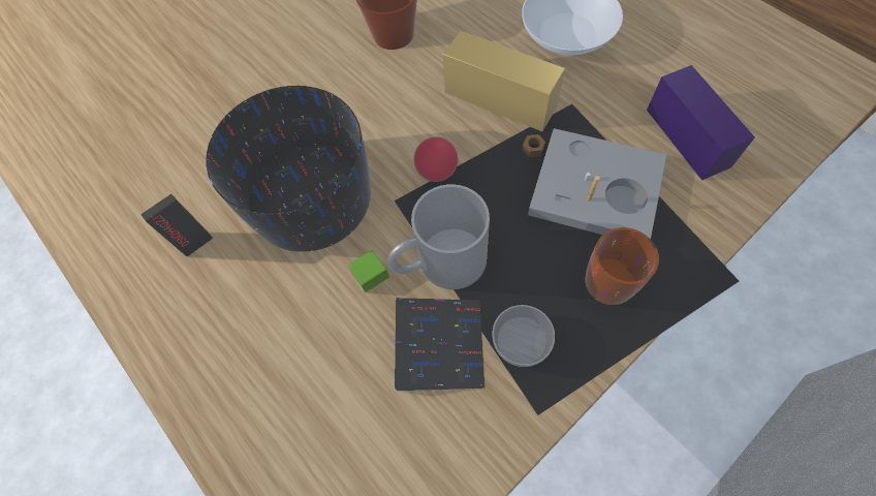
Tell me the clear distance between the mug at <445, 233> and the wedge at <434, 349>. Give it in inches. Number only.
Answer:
0.6
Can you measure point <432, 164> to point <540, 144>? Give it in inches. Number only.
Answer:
6.0
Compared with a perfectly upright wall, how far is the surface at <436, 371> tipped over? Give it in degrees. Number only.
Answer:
79
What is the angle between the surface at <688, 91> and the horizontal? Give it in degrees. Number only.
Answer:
0
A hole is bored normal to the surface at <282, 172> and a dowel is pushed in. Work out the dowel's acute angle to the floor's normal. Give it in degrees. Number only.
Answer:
0
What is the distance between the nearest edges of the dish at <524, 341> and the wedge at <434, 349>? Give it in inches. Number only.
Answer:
0.6
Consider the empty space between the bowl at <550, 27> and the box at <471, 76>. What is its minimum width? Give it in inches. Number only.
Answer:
2.3
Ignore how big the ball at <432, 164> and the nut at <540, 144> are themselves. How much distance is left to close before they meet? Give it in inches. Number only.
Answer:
3.6
